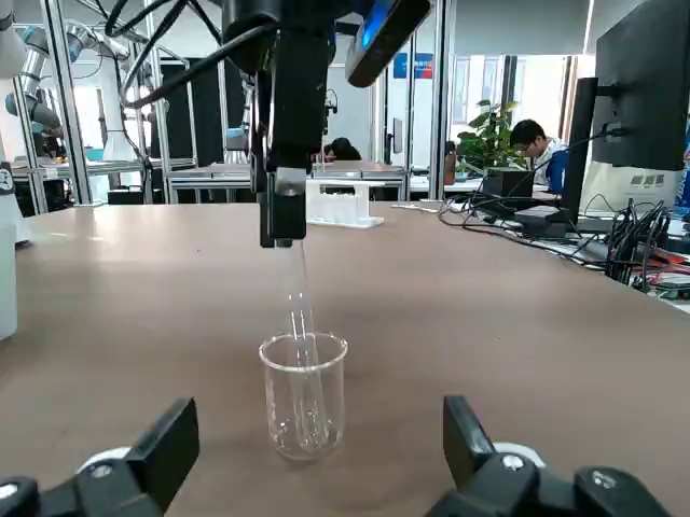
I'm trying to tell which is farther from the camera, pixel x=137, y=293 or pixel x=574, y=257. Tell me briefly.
It would be pixel x=574, y=257.
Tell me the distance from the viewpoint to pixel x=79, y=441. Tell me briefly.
Maybe 24.5 cm.
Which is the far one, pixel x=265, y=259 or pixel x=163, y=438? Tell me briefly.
It's pixel x=265, y=259.
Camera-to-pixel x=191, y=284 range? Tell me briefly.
Somewhere near 53.5 cm.
